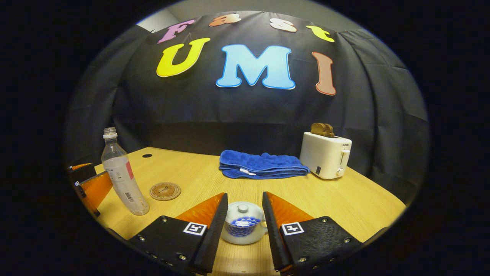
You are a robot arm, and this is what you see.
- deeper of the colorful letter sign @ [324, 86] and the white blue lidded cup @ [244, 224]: the colorful letter sign
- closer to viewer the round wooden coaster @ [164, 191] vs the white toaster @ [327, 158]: the round wooden coaster
